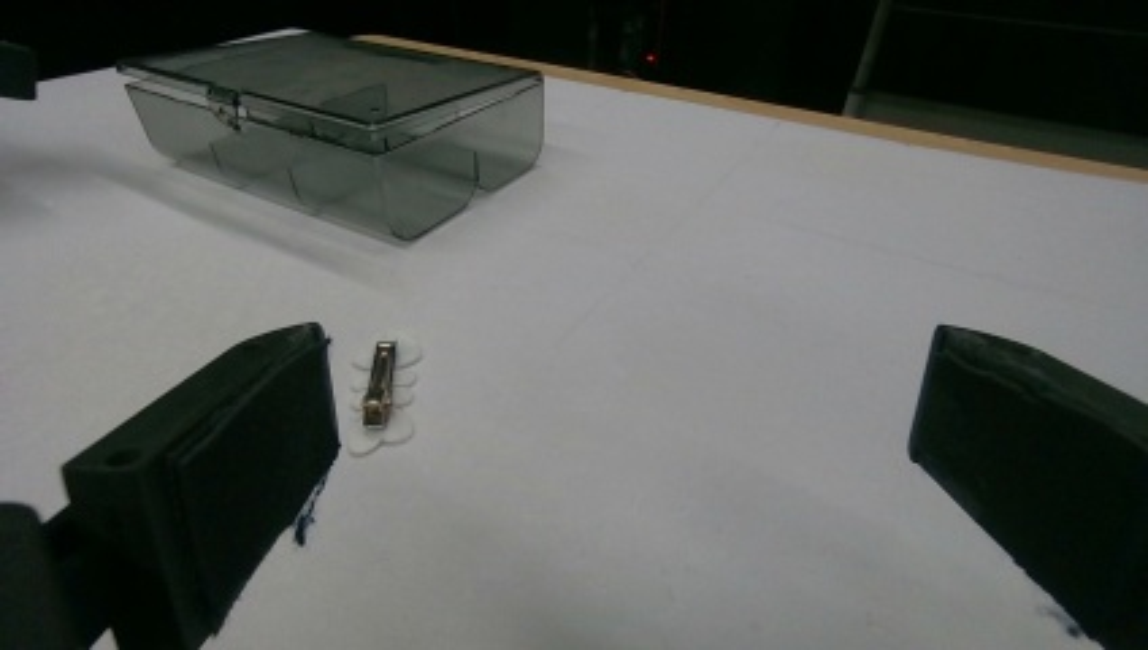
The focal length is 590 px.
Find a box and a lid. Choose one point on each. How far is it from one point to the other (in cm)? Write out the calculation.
Box: pixel (356, 128), depth ≈ 23.4 cm
Lid: pixel (356, 82), depth ≈ 29.2 cm
Offset across the image ≈ 4.8 cm
Depth offset = 29.2 - 23.4 = 5.8 cm
Total distance = √(offset across the image² + depth offset²) = √(4.8² + 5.8²) = 7.5 cm
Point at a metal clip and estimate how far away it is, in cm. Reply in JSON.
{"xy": [380, 388], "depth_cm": 18.4}
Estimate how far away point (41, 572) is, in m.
0.047
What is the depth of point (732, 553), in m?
0.144
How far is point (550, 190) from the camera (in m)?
0.306
